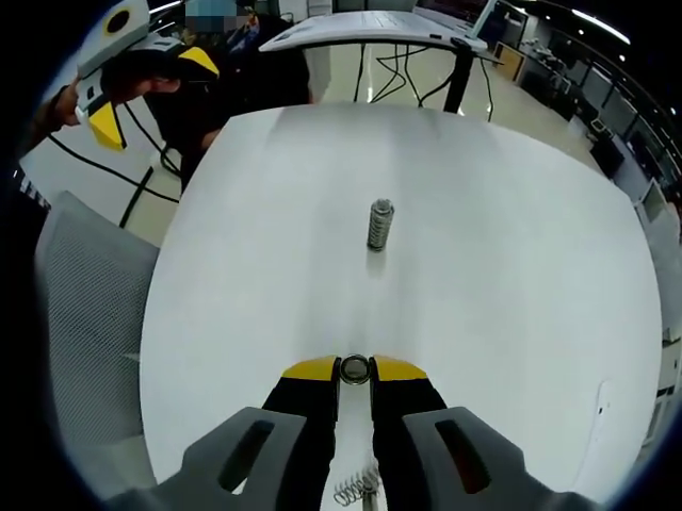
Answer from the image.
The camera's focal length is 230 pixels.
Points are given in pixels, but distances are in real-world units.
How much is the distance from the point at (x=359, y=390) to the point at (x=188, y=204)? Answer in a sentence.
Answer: The point at (x=359, y=390) and the point at (x=188, y=204) sit about 279 mm from each other.
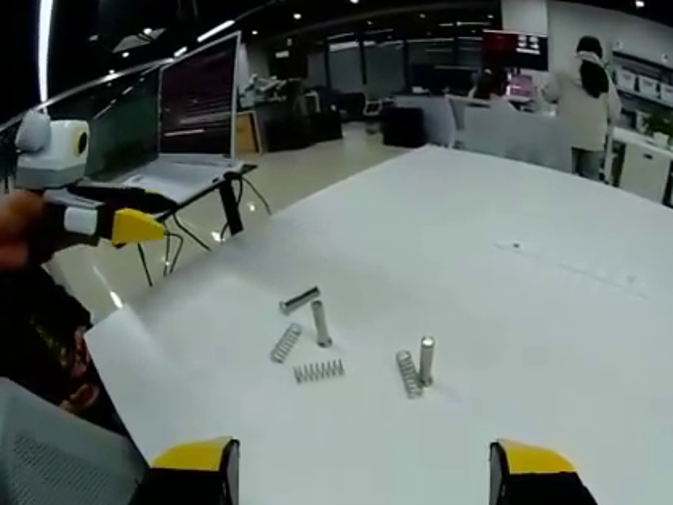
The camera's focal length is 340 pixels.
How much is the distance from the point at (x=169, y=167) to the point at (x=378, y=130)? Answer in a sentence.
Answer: The point at (x=169, y=167) and the point at (x=378, y=130) sit about 4899 mm from each other.
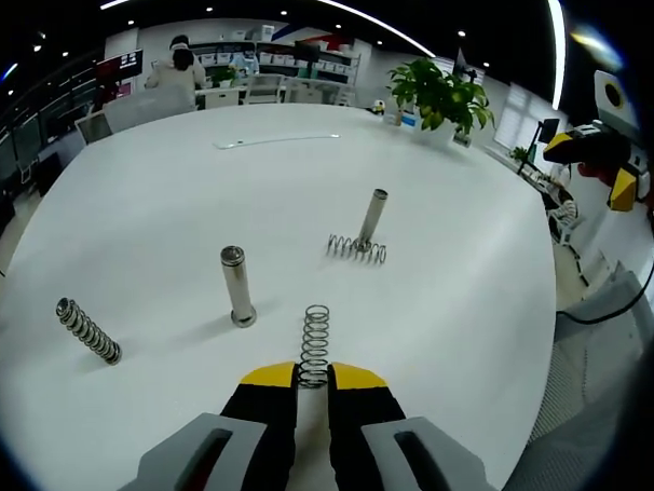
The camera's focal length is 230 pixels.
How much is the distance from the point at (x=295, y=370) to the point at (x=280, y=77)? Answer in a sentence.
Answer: The point at (x=295, y=370) and the point at (x=280, y=77) sit about 3188 mm from each other.
